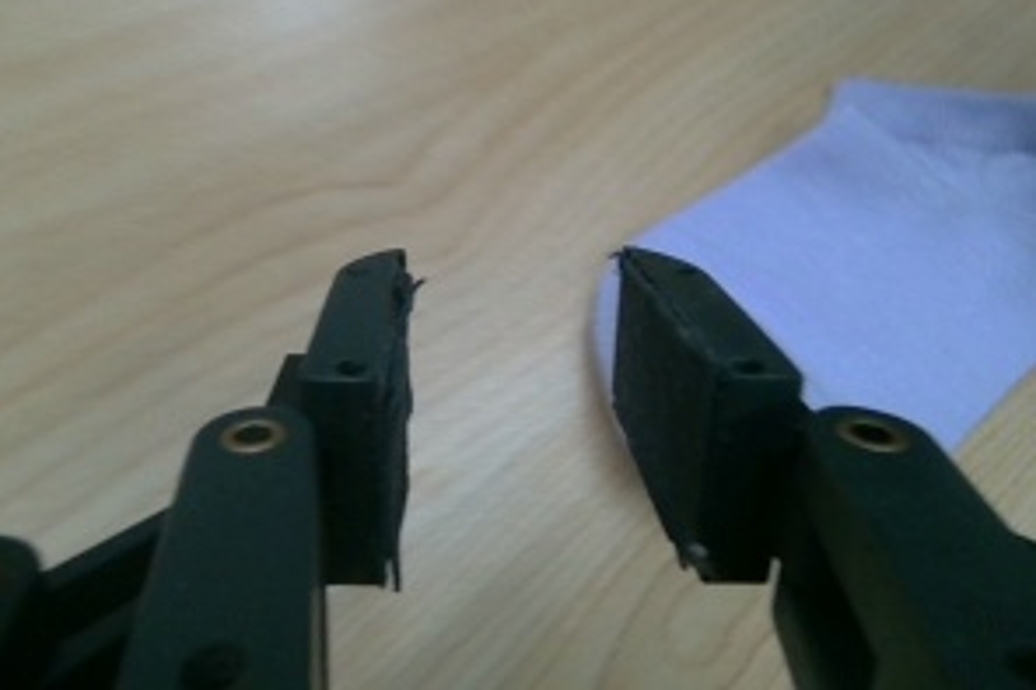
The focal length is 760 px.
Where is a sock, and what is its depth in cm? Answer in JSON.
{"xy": [922, 243], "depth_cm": 20.4}
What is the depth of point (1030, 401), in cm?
18.3
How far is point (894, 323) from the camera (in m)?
0.188
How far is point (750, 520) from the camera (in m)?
0.078
